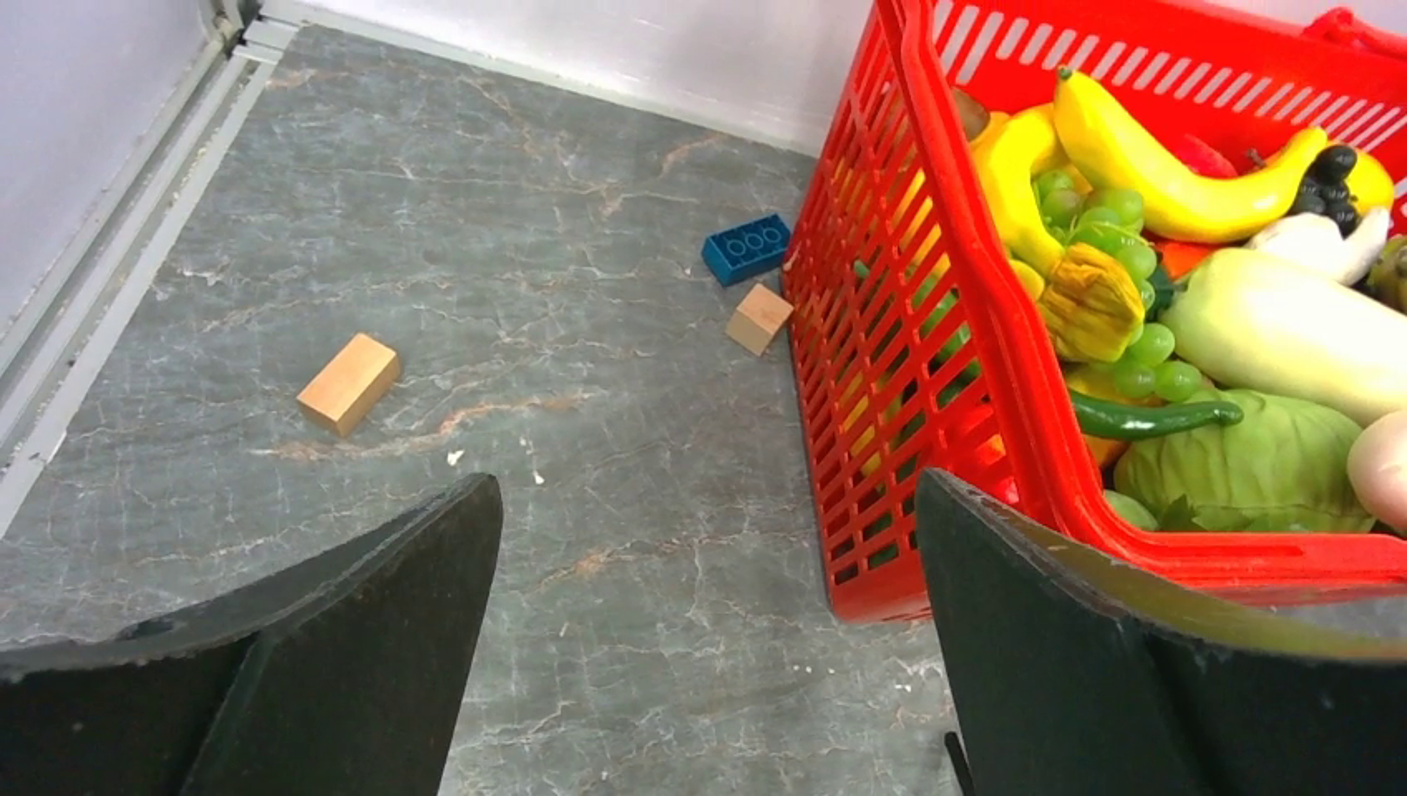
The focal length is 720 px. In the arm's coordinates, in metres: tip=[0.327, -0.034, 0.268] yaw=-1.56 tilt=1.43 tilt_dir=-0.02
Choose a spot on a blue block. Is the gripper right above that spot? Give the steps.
Blue block: at (745, 249)
Spot straight below the gripper: (575, 690)
Offset right in the image ≈ 0.088 m
Offset up in the image ≈ 0.292 m
Image right, in the arm's axes = (cos(yaw), sin(yaw)) = (cos(-1.56), sin(-1.56)) = (0.011, -1.000)
Image up, in the arm's axes = (-sin(yaw), cos(yaw)) = (1.000, 0.011)
Move = offset right × image right + offset up × image up = 0.088 × (0.011, -1.000) + 0.292 × (1.000, 0.011) = (0.293, -0.085) m
New position = tip + move = (0.327, -0.034) + (0.293, -0.085) = (0.620, -0.119) m
Distance to move = √(0.293² + (-0.085)²) = 0.305 m
Lined up (within 0.02 m)? 0.305 ≥ 0.02, so no
